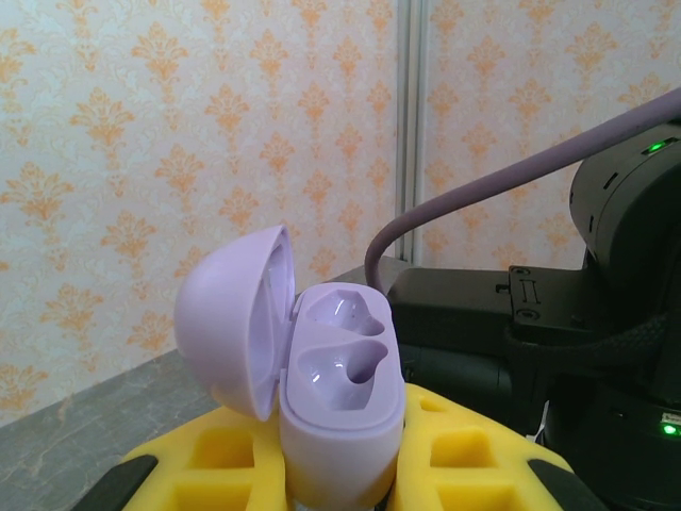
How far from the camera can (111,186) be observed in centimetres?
43.8

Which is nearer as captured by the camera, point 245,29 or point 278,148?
point 245,29

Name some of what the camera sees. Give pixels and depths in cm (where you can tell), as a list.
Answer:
- wall (160,160): 46.8 cm
- case (341,415): 6.0 cm
- purple cable (512,181)

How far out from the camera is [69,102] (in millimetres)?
395

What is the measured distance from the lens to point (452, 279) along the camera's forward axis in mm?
168

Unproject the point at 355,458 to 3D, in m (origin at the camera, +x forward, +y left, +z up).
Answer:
(0.058, -0.003, -0.028)

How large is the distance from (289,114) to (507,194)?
0.360m

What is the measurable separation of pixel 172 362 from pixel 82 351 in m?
0.098

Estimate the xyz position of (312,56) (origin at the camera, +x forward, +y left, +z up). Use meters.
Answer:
(0.578, 0.032, 0.277)

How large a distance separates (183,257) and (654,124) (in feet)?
1.619

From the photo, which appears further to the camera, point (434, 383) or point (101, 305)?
point (101, 305)

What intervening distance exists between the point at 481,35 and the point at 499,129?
0.139 metres

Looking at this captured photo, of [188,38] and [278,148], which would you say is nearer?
[188,38]

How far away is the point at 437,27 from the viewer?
66.1 centimetres

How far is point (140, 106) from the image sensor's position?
0.440 m

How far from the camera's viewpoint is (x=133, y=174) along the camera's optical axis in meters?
0.452

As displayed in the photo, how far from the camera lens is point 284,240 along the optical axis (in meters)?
0.088

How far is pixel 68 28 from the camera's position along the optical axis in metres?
0.380
